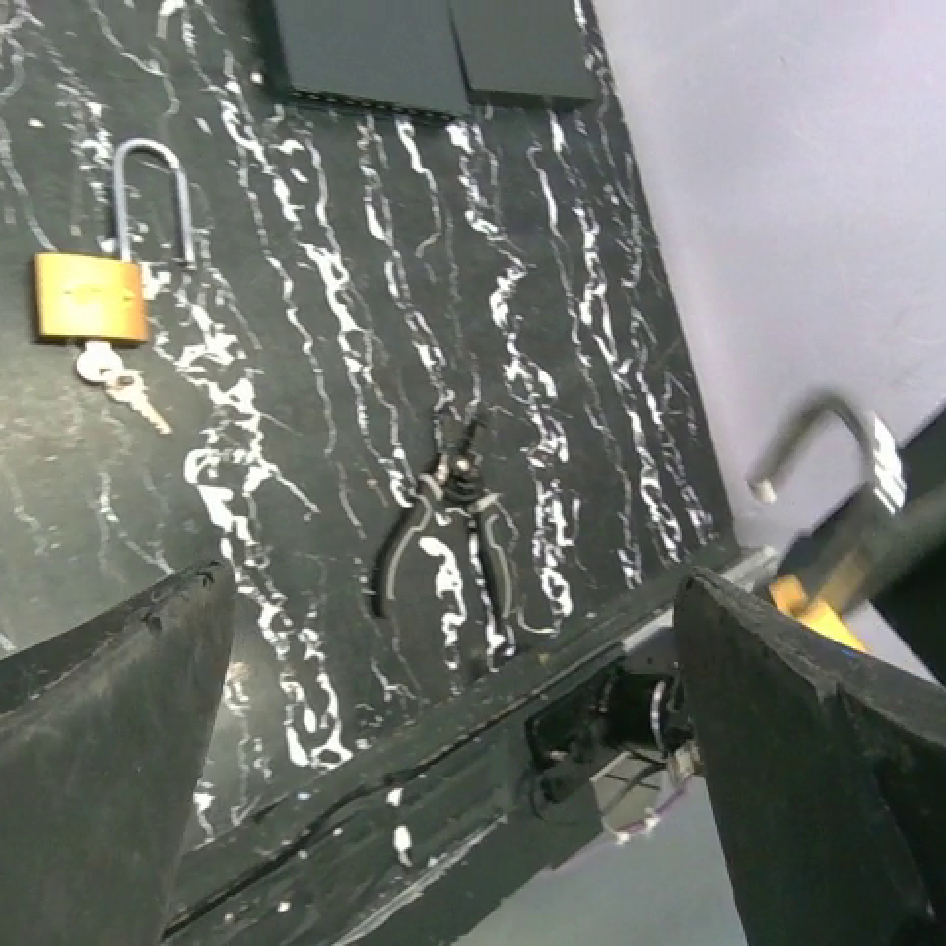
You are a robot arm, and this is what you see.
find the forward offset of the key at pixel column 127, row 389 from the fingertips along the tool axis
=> 0.266 meters more.
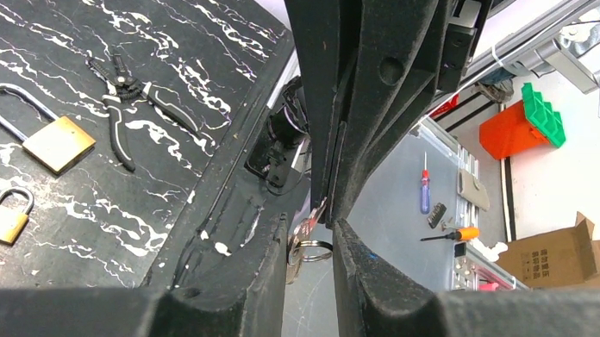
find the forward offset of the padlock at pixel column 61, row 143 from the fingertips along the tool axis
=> 0.215 meters more.
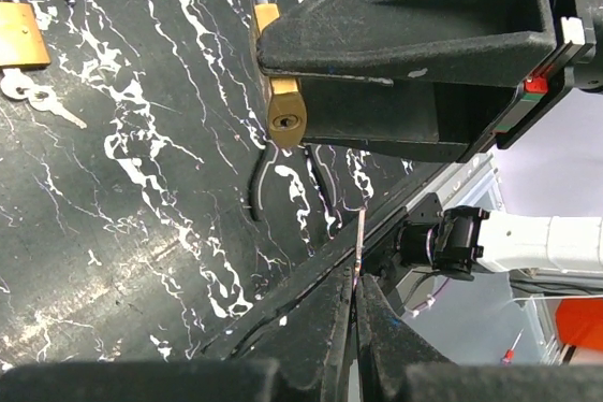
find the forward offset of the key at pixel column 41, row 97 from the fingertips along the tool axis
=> 0.228 meters more.
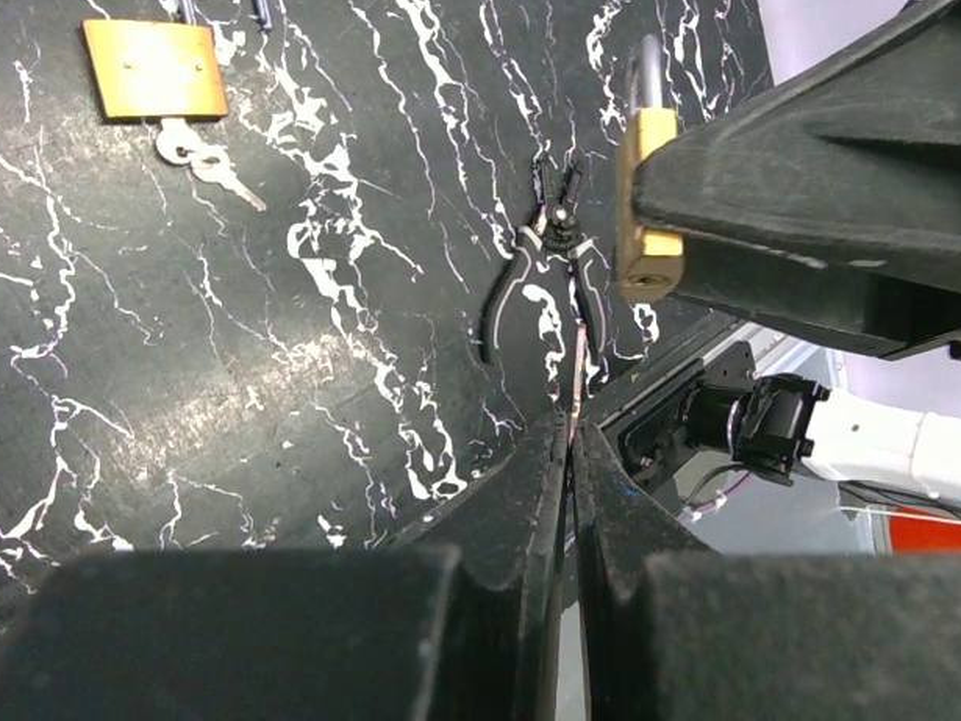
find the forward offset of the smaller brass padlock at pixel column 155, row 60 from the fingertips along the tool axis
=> 0.245 meters more.
